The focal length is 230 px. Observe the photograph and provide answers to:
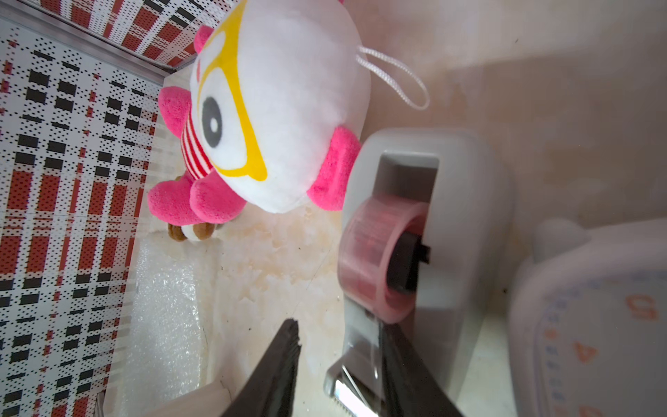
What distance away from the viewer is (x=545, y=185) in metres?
0.094

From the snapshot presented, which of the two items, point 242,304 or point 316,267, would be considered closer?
point 316,267

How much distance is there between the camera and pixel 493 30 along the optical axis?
0.114 m

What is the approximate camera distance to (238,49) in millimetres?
102

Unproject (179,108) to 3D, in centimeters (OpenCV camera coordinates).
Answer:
(-13.1, -7.6, 19.6)

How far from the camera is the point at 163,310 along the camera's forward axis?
0.350 m

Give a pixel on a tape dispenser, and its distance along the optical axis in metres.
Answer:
(450, 216), 0.074 metres

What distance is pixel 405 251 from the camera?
0.254 ft

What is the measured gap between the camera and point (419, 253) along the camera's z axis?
0.258 ft

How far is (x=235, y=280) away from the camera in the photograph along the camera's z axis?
237 mm

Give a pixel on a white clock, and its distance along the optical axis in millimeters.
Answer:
(596, 324), 55 millimeters

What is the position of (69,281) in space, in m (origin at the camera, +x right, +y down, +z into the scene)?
(-0.581, 0.155, 0.509)

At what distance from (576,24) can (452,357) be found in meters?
0.132

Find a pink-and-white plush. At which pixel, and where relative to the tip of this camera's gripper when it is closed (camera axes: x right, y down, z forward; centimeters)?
(273,108), offset (-2.7, -9.0, 0.7)

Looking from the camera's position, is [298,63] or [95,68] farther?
[95,68]

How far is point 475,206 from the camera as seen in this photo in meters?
0.072

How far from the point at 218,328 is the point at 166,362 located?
157 millimetres

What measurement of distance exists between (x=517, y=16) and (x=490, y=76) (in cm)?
2.7

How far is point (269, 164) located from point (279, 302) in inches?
4.86
